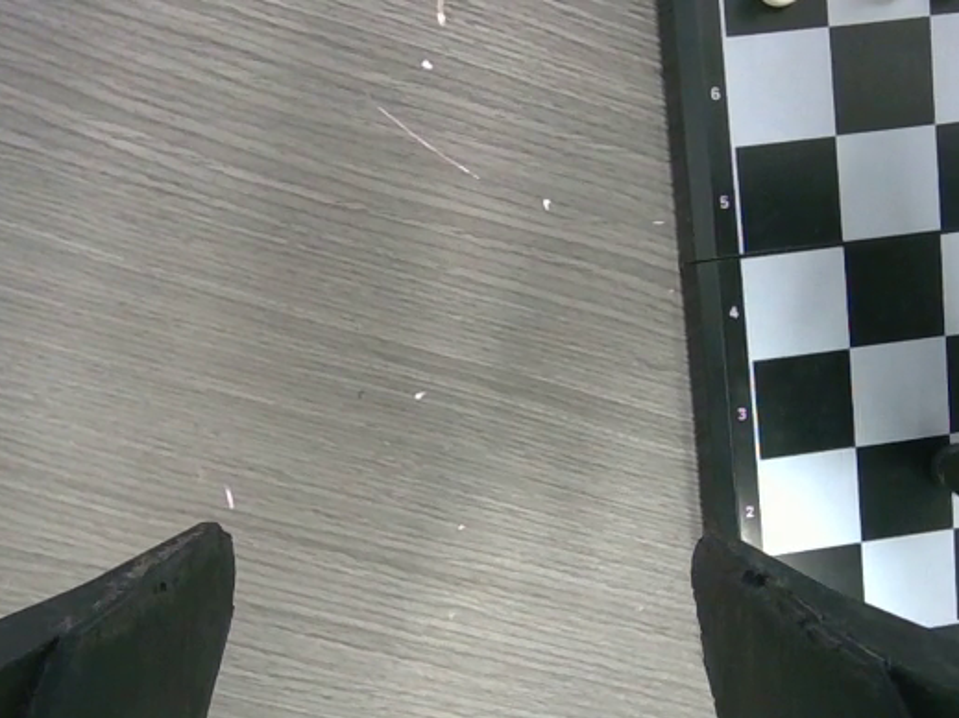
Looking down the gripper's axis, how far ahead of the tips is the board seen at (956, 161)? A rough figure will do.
Roughly 6 in.
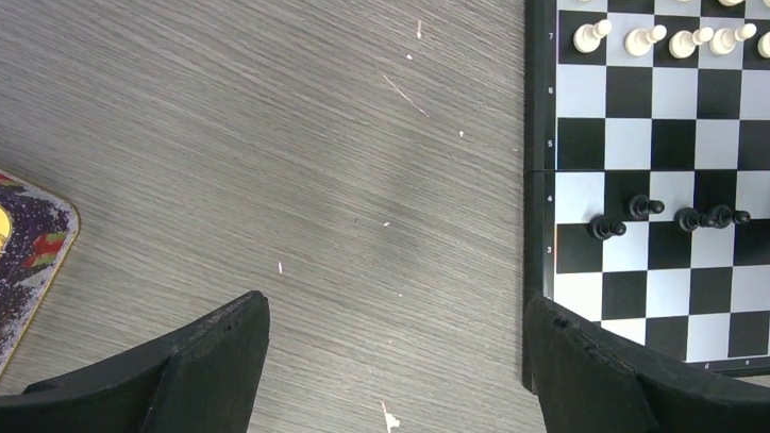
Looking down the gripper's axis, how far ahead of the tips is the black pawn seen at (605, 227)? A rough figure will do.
Roughly 4 in.
